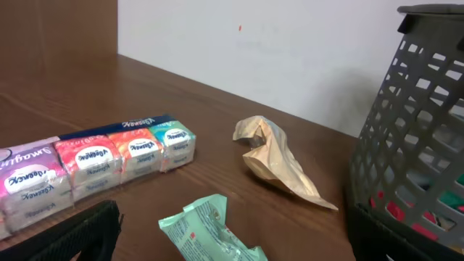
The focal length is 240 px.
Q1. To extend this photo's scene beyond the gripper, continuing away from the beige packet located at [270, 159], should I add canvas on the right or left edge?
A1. left

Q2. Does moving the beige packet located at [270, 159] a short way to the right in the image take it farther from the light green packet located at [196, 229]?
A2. yes

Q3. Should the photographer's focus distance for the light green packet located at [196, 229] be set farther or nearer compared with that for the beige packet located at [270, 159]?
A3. nearer

